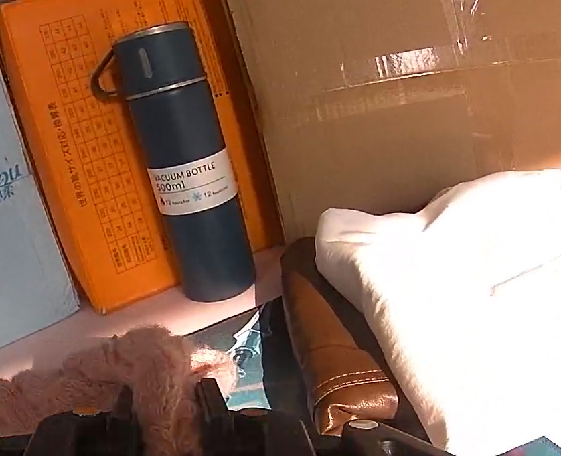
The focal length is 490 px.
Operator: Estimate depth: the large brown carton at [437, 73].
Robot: About 421 millimeters from the camera.
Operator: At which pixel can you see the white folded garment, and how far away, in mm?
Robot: [517, 294], 242 millimeters
